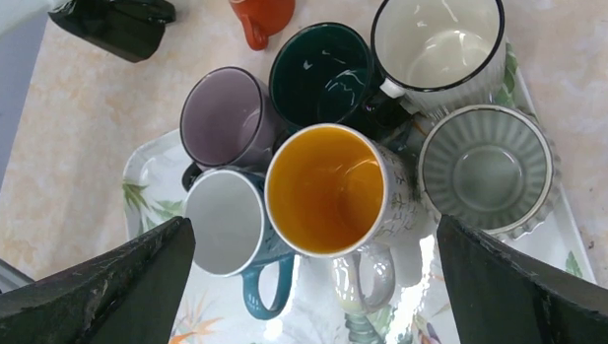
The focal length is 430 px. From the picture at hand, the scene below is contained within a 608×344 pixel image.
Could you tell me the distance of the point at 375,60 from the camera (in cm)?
29.8

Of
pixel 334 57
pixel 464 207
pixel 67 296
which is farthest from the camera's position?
pixel 334 57

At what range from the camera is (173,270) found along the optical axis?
131mm

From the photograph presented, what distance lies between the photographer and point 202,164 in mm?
369

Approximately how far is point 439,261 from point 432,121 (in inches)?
4.75

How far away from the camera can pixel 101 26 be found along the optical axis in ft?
1.604

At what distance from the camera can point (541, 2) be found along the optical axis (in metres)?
0.343

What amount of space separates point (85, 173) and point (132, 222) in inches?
5.02

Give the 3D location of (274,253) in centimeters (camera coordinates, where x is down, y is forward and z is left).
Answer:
(6.3, 33.3, 2.2)

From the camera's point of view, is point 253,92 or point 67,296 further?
point 253,92

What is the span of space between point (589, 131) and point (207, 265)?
0.315m

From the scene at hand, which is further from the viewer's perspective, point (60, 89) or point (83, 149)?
point (60, 89)

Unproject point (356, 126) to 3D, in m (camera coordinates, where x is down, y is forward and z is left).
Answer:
(-0.035, 0.326, -0.041)

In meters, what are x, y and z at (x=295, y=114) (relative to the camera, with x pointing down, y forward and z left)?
(-0.049, 0.365, 0.007)

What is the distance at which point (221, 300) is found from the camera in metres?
0.452

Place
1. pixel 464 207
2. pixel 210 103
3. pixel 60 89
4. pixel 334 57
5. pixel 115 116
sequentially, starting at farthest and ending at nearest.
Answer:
pixel 60 89
pixel 115 116
pixel 210 103
pixel 334 57
pixel 464 207

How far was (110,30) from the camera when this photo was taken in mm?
499

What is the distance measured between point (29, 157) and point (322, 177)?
0.522 m

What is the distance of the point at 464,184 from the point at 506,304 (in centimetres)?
27.0

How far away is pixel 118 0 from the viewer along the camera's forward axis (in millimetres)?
487

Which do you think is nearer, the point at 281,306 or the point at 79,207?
the point at 281,306

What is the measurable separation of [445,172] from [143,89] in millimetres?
397

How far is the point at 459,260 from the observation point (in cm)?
12.4
